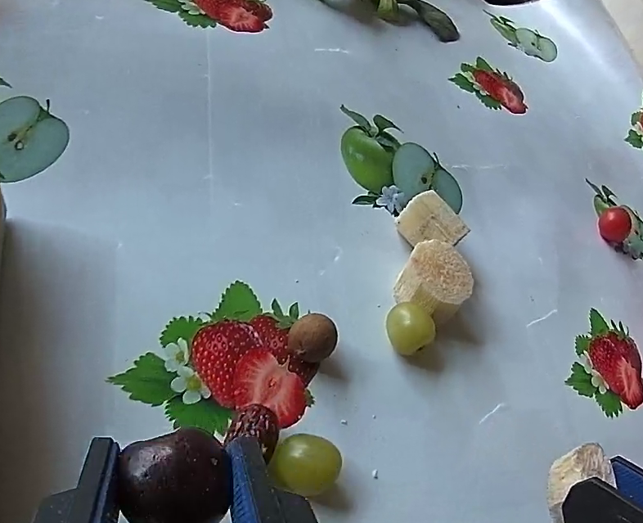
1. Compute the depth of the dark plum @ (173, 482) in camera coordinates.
97 mm.
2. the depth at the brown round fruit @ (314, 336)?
219 mm.
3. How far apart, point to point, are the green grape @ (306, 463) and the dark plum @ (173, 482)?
95 mm.
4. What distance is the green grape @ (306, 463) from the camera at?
183 mm.
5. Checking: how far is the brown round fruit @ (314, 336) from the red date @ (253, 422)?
49 mm.
